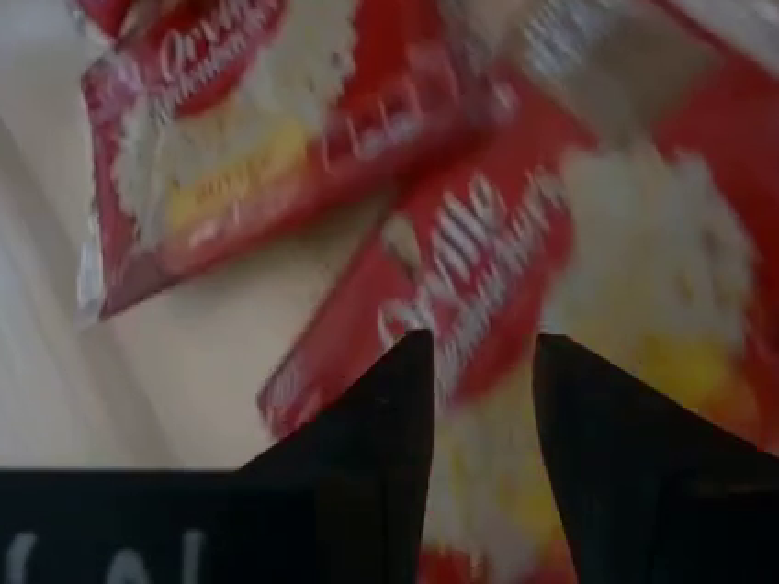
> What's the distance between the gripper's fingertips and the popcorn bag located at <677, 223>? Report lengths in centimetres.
4.9
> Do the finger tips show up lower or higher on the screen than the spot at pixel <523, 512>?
higher
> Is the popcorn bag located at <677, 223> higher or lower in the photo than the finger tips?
higher
